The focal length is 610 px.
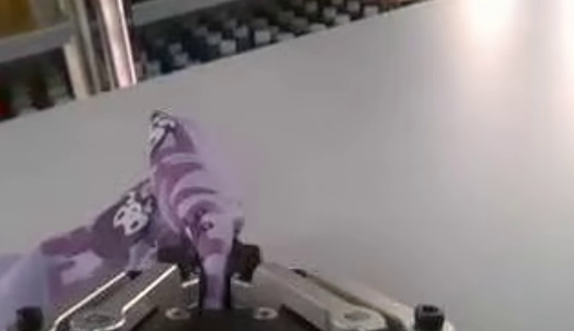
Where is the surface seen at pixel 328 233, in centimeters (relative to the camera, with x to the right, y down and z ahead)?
(2.2, 3.9, 37.5)

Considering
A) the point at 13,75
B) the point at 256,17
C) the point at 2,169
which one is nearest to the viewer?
the point at 2,169

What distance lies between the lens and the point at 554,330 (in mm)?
313

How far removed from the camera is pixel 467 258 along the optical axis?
35.5 cm

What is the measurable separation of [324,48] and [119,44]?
0.46 m

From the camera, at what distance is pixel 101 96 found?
55.3 cm

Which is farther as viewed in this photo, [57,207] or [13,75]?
[13,75]

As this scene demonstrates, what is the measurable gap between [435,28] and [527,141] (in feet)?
0.78

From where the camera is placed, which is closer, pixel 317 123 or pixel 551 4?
pixel 317 123

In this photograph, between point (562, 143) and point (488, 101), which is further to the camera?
point (488, 101)

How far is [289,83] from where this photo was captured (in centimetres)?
55.6

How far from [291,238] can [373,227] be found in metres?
0.05

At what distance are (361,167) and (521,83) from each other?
187mm

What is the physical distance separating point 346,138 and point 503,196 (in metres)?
0.12

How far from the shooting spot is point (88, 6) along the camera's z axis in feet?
3.03

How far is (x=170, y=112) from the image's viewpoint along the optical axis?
1.701ft

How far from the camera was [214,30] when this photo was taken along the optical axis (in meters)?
1.34

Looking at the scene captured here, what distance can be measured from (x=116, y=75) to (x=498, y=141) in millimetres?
693

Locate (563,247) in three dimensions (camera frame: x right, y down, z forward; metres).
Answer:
(0.145, 0.043, 0.362)

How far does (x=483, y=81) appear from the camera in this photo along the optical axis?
0.54m

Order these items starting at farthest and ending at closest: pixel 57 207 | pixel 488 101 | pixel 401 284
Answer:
pixel 488 101
pixel 57 207
pixel 401 284

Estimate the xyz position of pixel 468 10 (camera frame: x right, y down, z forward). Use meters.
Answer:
(0.195, -0.171, 0.693)

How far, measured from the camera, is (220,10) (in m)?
1.40
